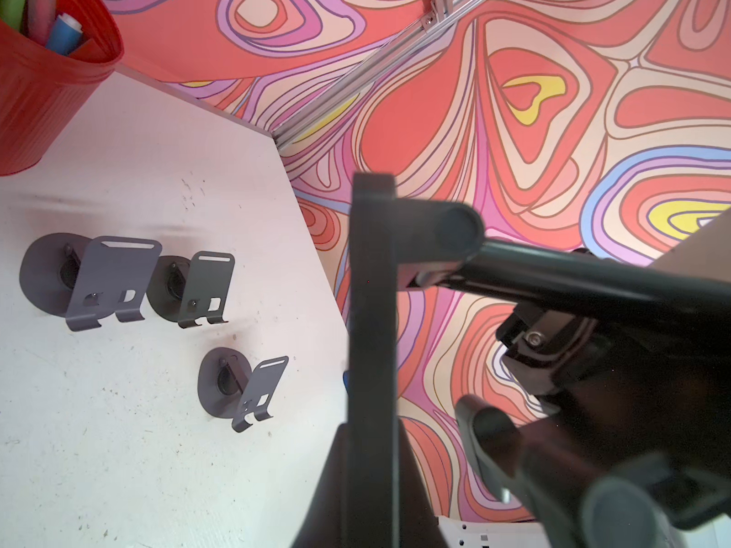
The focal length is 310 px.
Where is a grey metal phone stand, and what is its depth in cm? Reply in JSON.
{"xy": [231, 375], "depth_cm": 40.1}
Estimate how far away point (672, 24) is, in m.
0.50
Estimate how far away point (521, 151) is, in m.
0.60
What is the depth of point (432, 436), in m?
0.73
